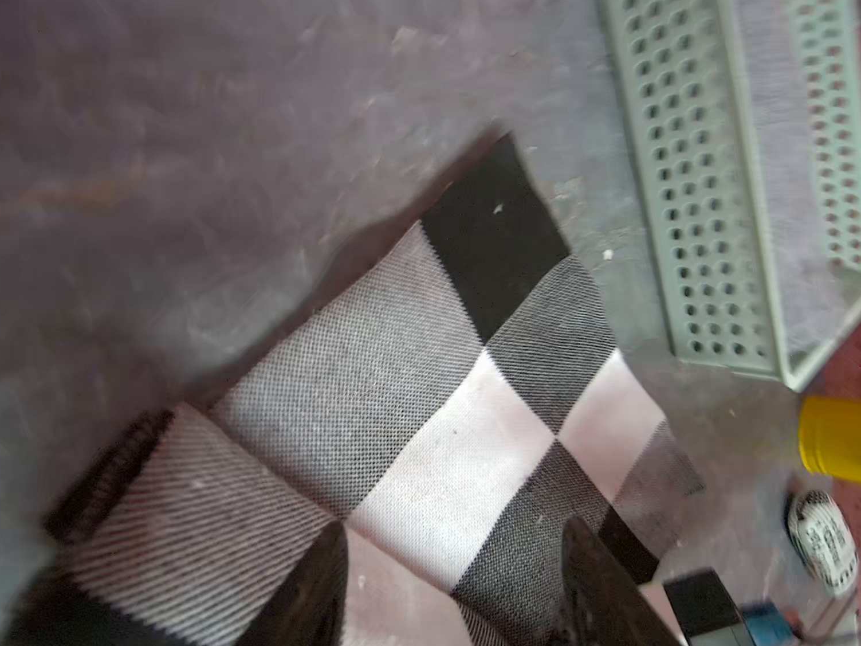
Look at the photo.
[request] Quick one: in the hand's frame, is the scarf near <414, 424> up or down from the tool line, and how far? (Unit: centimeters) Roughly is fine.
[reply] Shift 5cm down.
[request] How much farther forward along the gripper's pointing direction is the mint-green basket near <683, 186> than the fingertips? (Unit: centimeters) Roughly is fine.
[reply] Roughly 24cm.
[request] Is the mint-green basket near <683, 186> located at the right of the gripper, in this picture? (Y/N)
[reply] Y
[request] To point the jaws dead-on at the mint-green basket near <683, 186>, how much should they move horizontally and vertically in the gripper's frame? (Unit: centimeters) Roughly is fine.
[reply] Shift 17cm right and 4cm up.
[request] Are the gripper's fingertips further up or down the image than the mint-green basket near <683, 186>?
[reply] In the image, the gripper's fingertips appear further down.
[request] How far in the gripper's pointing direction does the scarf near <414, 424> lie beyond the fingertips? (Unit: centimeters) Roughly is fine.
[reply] About 9cm, forward only.
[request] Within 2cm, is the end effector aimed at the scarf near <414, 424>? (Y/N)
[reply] N
